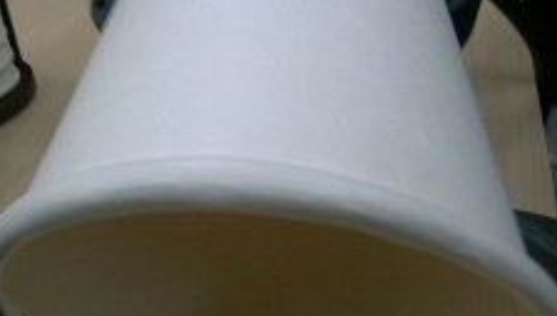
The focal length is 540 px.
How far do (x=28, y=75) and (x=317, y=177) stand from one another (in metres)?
0.35

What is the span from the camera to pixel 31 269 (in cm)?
6.9

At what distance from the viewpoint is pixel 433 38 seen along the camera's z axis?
89 mm

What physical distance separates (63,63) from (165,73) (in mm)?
361

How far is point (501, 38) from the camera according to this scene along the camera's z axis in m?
0.40

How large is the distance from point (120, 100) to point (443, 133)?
0.04 meters

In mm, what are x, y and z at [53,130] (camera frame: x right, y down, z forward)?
(-140, -17, 323)

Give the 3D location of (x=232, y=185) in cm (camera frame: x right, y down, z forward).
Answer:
(-0.4, 0.3, 5.1)

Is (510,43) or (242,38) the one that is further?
(510,43)

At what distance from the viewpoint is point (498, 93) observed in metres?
0.35

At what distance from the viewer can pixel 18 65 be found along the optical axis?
34.9 cm

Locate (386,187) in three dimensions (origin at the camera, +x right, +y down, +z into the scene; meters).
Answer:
(0.010, 0.003, 0.056)

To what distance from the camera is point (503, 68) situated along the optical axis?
1.210 ft

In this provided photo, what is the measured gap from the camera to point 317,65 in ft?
0.21

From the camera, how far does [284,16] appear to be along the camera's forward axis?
77 millimetres

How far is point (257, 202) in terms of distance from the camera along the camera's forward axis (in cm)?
5.1

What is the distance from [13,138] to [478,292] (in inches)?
12.19

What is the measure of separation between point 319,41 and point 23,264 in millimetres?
50

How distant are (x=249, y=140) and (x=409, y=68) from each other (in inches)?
1.34

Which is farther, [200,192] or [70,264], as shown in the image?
[70,264]

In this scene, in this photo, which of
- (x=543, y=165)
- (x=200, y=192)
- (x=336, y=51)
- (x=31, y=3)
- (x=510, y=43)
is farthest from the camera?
(x=31, y=3)

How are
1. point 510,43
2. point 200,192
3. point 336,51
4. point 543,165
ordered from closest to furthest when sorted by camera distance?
point 200,192, point 336,51, point 543,165, point 510,43

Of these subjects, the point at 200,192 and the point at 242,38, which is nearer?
the point at 200,192
